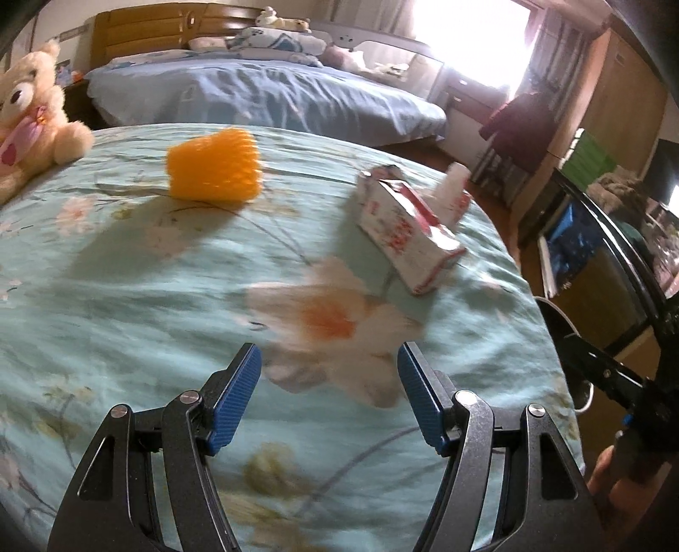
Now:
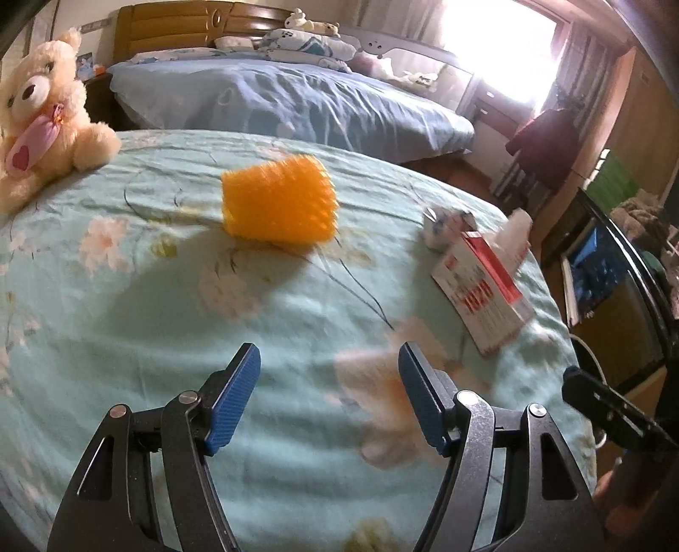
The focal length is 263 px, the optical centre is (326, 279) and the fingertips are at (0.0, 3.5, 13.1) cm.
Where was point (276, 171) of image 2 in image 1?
[208, 141]
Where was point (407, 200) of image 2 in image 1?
[347, 167]
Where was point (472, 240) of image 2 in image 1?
[393, 185]
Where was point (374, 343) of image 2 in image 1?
[288, 276]
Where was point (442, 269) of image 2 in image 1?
[368, 217]
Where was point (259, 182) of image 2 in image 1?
[193, 151]
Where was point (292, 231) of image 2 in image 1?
[221, 189]
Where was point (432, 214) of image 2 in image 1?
[365, 174]
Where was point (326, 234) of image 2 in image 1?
[251, 189]
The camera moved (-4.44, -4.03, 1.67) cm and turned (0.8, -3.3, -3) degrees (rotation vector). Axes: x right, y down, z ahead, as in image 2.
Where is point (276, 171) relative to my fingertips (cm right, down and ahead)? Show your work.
Match in image 1: (208, 141)
Lens distortion: too large to triangulate
Estimated depth ≈ 16.1 cm
Right of the camera ≈ -3.3 cm
Down from the camera ≈ -7.1 cm
From the fingertips = (right, down, depth) - fingertips = (-3.3, -7.1, 16.1) - (0.0, 3.5, 13.1) = (-3.3, -10.6, 3.0) cm
Would closing now pinch that exact spot? no
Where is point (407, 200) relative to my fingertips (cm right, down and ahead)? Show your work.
Match in image 1: (347, 167)
Lens distortion: too large to triangulate
Estimated depth ≈ 28.9 cm
Right of the camera ≈ 9.5 cm
Down from the camera ≈ -9.3 cm
From the fingertips = (right, down, depth) - fingertips = (9.5, -9.3, 28.9) - (0.0, 3.5, 13.1) = (9.5, -12.8, 15.8) cm
Would closing now pinch that exact spot? no
